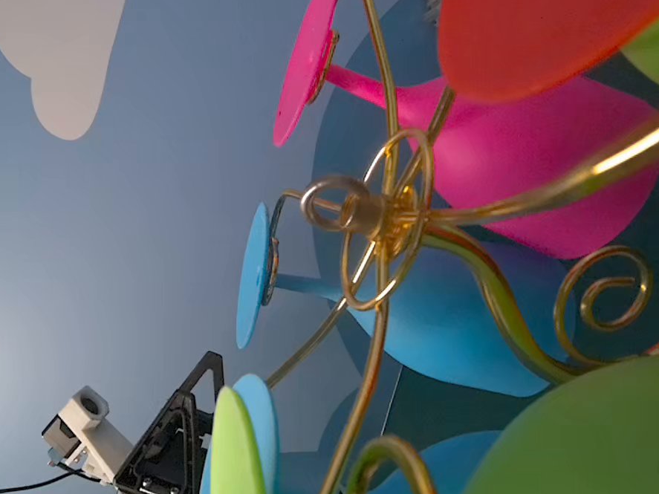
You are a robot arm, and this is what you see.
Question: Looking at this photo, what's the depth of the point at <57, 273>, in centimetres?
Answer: From the lens, the point at <57, 273> is about 64.6 cm away.

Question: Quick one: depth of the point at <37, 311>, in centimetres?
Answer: Looking through the camera, the point at <37, 311> is about 64.2 cm away.

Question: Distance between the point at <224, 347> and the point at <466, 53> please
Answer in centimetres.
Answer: The distance of the point at <224, 347> from the point at <466, 53> is about 68.3 cm.

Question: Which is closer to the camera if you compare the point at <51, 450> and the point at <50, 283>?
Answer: Out of the point at <51, 450> and the point at <50, 283>, closest to the camera is the point at <51, 450>.

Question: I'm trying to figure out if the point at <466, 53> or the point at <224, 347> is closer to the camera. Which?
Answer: Of the point at <466, 53> and the point at <224, 347>, the shallower in depth is the point at <466, 53>.

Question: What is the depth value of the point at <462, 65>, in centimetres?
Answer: The camera's distance to the point at <462, 65> comes out to 9.5 cm.

